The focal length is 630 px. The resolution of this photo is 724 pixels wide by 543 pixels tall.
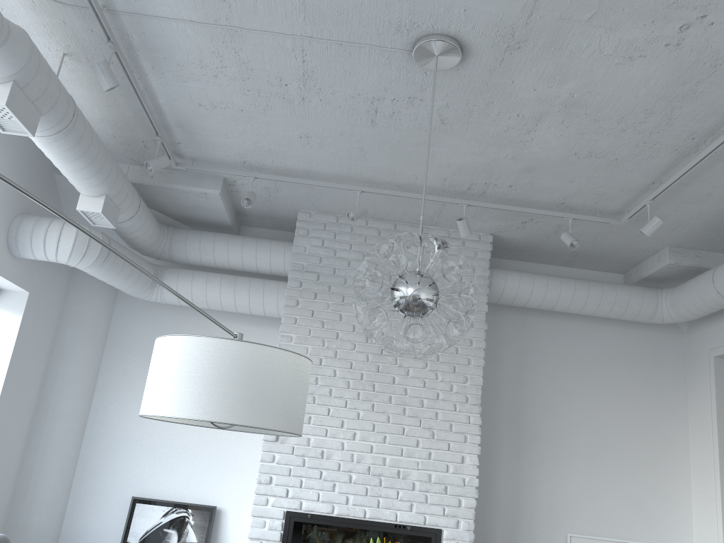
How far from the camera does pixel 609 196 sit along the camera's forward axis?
14.6 feet

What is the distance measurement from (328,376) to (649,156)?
2757mm

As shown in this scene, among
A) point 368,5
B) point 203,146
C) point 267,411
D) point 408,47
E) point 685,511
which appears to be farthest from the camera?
point 685,511

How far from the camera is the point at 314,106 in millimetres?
3755

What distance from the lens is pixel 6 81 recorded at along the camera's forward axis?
290 centimetres

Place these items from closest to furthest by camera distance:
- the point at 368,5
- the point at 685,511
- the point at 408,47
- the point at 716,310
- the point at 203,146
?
the point at 368,5, the point at 408,47, the point at 203,146, the point at 716,310, the point at 685,511

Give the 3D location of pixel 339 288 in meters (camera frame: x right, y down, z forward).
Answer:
(-0.19, 0.14, 5.12)

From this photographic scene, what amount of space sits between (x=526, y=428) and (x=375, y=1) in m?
3.93

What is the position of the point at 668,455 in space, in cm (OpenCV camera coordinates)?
(267, 160, 546)

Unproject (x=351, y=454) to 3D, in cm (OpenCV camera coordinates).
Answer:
(-8, 138, 475)

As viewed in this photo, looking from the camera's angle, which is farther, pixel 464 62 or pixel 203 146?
pixel 203 146

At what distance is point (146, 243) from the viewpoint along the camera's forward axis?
5.06m

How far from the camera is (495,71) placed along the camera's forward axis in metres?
3.24

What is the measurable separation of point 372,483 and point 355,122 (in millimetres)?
2637

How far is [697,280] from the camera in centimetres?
494

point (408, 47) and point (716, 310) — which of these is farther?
point (716, 310)

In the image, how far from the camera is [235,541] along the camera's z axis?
5.07 m

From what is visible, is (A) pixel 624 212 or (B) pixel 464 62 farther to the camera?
(A) pixel 624 212

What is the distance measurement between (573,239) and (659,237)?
0.96 m

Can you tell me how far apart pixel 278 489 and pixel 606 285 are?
3.20 meters

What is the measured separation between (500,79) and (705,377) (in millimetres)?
3612

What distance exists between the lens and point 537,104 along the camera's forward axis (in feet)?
11.4

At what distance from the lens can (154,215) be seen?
538 centimetres
